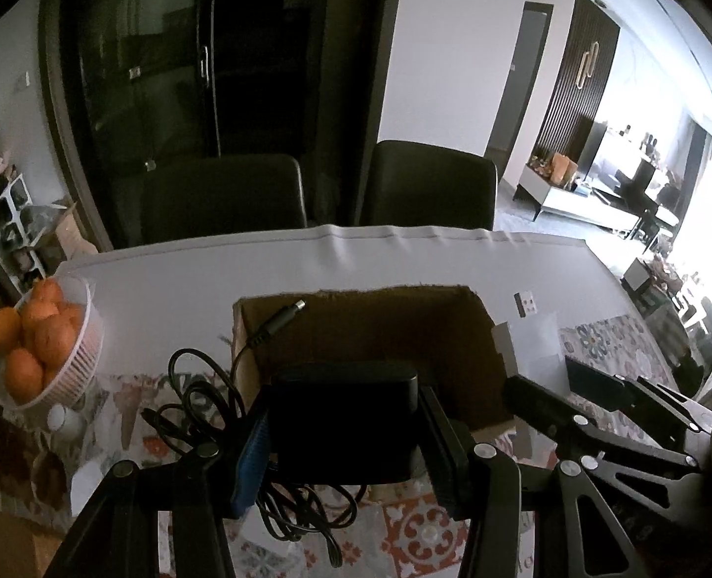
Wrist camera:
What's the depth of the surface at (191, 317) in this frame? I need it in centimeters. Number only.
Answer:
41.3
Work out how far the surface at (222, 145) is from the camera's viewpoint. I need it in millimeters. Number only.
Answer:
1247
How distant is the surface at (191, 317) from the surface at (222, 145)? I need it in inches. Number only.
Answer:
46.5
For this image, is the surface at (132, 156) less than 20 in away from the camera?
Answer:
nope
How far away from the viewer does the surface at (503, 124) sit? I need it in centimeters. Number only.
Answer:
255.5
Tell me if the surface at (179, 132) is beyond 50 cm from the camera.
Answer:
yep
